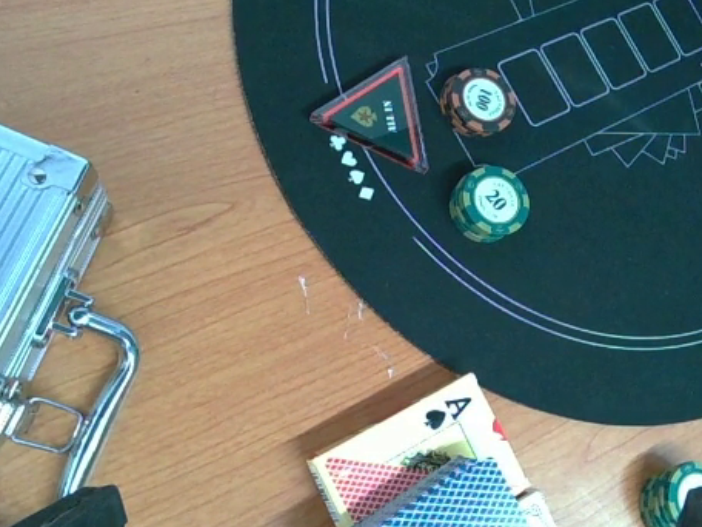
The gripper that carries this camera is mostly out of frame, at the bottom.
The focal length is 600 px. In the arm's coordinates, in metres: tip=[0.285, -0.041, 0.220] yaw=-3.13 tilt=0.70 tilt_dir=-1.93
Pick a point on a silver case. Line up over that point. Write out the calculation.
Silver case: at (8, 208)
Going straight down, the gripper lands at: (276, 466)
Gap right in the picture ≈ -0.108 m
Gap up in the picture ≈ 0.096 m
Picture right, in the arm's axes = (cos(yaw), sin(yaw)) = (cos(-3.13), sin(-3.13)) = (-1.000, -0.012)
Picture up, in the arm's axes = (-sin(yaw), cos(yaw)) = (0.012, -1.000)
Move = gap right × picture right + gap up × picture up = -0.108 × (-1.000, -0.012) + 0.096 × (0.012, -1.000) = (0.109, -0.095) m
Target = tip + move = (0.285, -0.041) + (0.109, -0.095) = (0.394, -0.136) m
Distance to move = √(0.109² + (-0.095)²) = 0.145 m
Lined up already (within 0.02 m)? 0.145 ≥ 0.02, so no
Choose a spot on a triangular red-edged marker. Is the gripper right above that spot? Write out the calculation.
Triangular red-edged marker: at (374, 113)
Going straight down, the gripper lands at: (276, 466)
Gap right in the picture ≈ 0.046 m
Gap up in the picture ≈ 0.191 m
Picture right, in the arm's axes = (cos(yaw), sin(yaw)) = (cos(-3.13), sin(-3.13)) = (-1.000, -0.012)
Picture up, in the arm's axes = (-sin(yaw), cos(yaw)) = (0.012, -1.000)
Move = gap right × picture right + gap up × picture up = 0.046 × (-1.000, -0.012) + 0.191 × (0.012, -1.000) = (-0.044, -0.192) m
Target = tip + move = (0.285, -0.041) + (-0.044, -0.192) = (0.241, -0.233) m
Distance to move = √((-0.044)² + (-0.192)²) = 0.197 m
Lined up (within 0.02 m)? 0.197 ≥ 0.02, so no
